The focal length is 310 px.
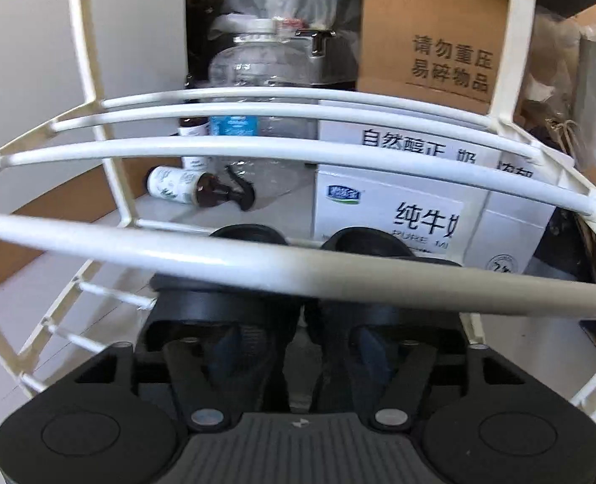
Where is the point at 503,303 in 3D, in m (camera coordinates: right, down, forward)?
(0.049, 0.014, 0.062)

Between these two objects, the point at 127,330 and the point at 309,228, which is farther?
the point at 309,228

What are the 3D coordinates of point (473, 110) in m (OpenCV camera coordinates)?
(0.264, -0.202, 0.389)

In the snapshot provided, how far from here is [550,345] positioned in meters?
0.266

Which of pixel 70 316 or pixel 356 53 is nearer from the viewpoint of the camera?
pixel 70 316

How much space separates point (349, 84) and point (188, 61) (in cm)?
30.2

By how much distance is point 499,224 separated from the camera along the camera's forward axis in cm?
28.2

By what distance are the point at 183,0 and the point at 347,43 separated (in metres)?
0.299

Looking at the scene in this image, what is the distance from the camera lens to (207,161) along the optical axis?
49.2 cm

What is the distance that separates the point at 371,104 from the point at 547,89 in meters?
0.509

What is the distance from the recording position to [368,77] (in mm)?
411

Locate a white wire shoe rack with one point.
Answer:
(288, 262)

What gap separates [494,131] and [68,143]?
1.715 feet

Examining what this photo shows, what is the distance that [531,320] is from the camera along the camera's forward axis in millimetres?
300

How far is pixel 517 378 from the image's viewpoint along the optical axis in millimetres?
66

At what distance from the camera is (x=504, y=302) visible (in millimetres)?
62

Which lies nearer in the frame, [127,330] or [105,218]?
[127,330]

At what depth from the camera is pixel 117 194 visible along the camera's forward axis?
1.127ft
